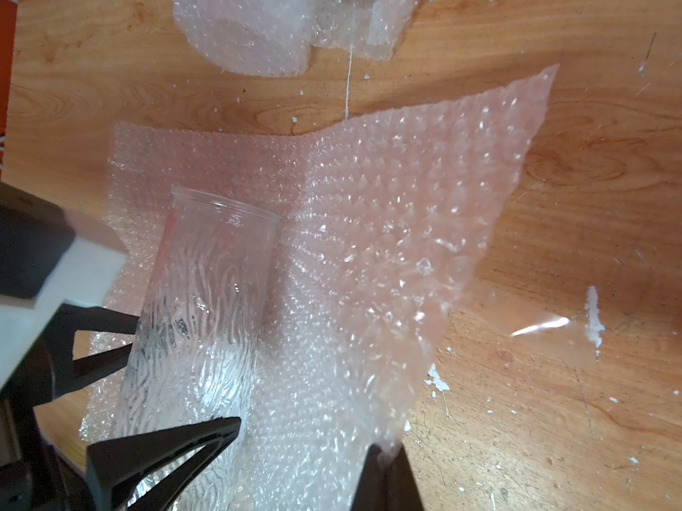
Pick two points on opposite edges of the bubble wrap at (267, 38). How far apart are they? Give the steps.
Real span ≈ 13.9 cm
Edges: (187, 38), (400, 38)
Span in the image = 400 - 187 = 213 px
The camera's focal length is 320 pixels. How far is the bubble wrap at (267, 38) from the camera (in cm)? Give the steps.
Depth = focal length · real span / span in the image = 320 · 13.9 / 213 = 20.9 cm
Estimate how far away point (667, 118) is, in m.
0.151
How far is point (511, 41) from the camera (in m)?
0.179
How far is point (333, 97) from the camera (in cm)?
22.7
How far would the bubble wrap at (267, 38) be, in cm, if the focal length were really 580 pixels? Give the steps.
Depth = focal length · real span / span in the image = 580 · 13.9 / 213 = 37.8 cm
